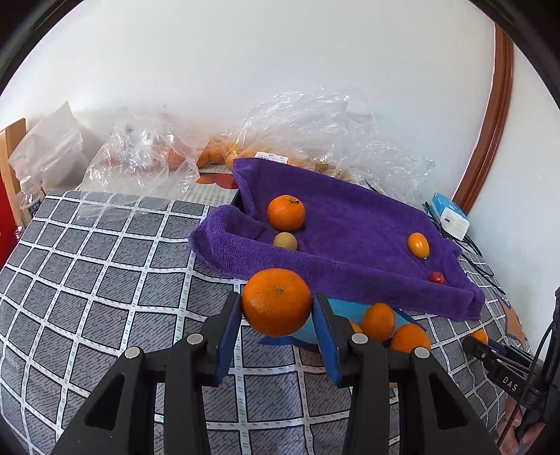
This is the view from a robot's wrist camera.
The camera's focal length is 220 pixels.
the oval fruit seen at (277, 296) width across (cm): 3.7
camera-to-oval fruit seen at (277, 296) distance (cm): 10.6
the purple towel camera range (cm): 23.9
